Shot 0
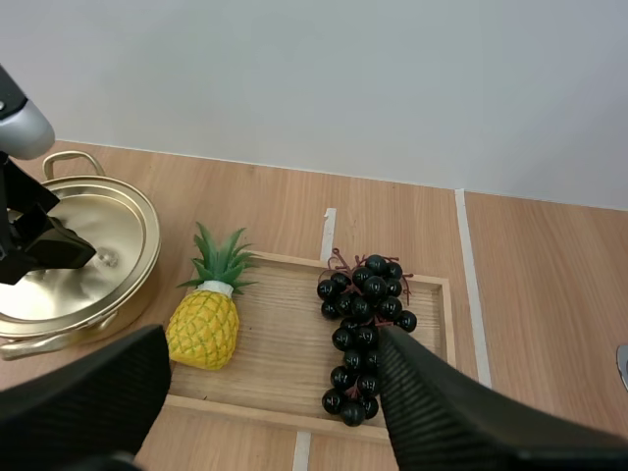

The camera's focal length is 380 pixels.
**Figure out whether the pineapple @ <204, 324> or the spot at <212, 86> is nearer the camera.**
pineapple @ <204, 324>

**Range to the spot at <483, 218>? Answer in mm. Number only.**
473

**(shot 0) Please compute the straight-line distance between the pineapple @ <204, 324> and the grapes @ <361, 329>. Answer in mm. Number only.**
132

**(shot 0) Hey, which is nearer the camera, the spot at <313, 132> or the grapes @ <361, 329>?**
grapes @ <361, 329>

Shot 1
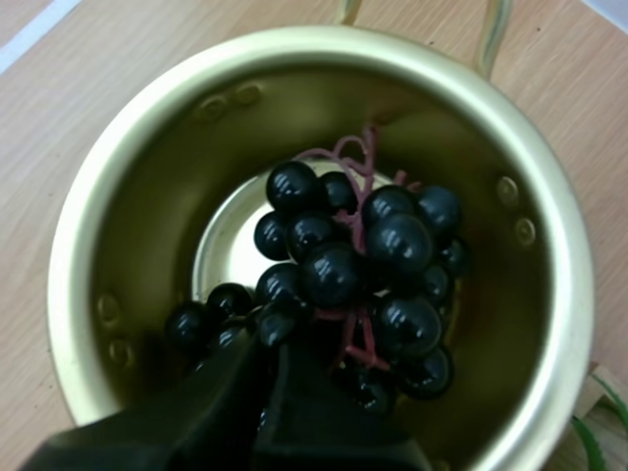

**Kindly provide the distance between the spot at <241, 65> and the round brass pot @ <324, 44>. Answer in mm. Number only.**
28

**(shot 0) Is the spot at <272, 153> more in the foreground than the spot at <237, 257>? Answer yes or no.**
no

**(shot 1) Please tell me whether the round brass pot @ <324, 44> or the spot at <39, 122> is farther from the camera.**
spot at <39, 122>

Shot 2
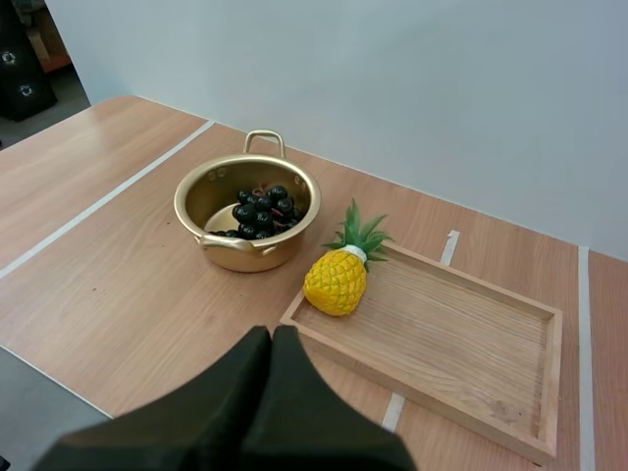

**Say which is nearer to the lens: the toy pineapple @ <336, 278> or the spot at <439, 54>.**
toy pineapple @ <336, 278>

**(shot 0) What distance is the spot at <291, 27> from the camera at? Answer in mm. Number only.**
351

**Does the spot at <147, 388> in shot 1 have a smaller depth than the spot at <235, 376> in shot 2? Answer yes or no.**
no

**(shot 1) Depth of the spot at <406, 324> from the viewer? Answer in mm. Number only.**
113

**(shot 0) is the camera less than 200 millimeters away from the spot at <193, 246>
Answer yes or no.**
no

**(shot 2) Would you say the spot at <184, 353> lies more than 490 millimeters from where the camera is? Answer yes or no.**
no

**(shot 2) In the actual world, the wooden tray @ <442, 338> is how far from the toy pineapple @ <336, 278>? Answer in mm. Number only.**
131

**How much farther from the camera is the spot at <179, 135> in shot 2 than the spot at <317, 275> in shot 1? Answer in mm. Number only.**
524

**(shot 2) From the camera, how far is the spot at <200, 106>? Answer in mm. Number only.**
667

